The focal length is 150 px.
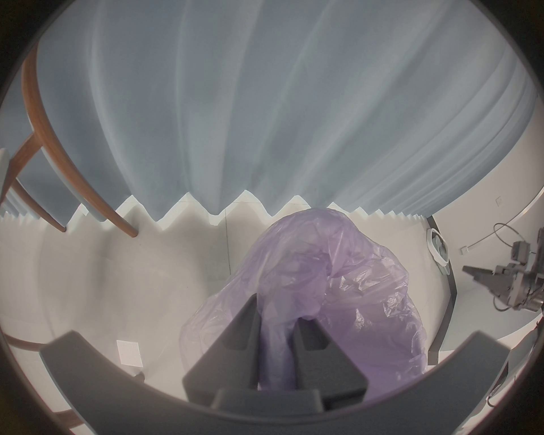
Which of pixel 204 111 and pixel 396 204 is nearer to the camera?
pixel 204 111

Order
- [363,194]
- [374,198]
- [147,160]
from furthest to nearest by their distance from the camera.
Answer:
[374,198], [363,194], [147,160]

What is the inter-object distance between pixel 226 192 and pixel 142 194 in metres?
0.212

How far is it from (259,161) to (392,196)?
2.213ft

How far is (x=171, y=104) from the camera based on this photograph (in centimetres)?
19.7

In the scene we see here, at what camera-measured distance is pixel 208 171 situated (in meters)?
0.298

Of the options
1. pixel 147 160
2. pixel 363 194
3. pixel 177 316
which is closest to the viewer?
pixel 147 160

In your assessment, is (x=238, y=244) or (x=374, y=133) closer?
(x=374, y=133)

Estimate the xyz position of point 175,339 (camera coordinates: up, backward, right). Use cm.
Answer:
(-32.1, -27.1, -25.4)

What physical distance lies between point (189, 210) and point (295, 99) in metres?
0.444

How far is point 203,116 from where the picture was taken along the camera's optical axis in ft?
0.652

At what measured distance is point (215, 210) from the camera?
41.9 cm

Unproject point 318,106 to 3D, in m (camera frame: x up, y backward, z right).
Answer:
(0.214, -0.233, 0.089)

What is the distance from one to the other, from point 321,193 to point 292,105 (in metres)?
0.340

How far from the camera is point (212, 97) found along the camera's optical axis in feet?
0.538

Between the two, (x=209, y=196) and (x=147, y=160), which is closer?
(x=147, y=160)

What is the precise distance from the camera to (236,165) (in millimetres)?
328

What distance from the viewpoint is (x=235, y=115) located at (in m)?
0.201

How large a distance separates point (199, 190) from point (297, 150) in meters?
0.277

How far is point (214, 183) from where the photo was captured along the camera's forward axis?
31.8 centimetres

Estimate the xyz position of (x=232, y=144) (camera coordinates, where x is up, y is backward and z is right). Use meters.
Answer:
(0.137, -0.252, -0.075)

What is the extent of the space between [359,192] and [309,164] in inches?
15.52

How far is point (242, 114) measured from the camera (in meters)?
0.212
